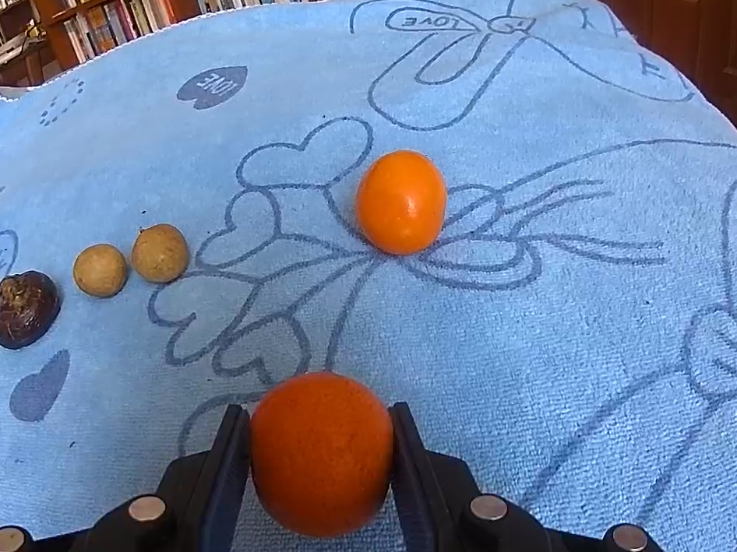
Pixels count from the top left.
Tapping the orange at pixel (319,433) on its right side as the camera sees it: will that move the orange at pixel (319,433) away from the dark wrinkled fruit at pixel (25,306)?
no
Which would survive longer if the image were gradually cropped from the left: the orange at pixel (319,433) or the dark wrinkled fruit at pixel (25,306)?
the orange
Were the photo printed and hung upside down on a wall, which of the dark wrinkled fruit at pixel (25,306) or the orange at pixel (319,433) would be seen nearer the ceiling?
the orange
Hooking the cloth at pixel (626,327) and towing it rightward across the picture would take it which way, away from the centre or toward the centre?
away from the centre
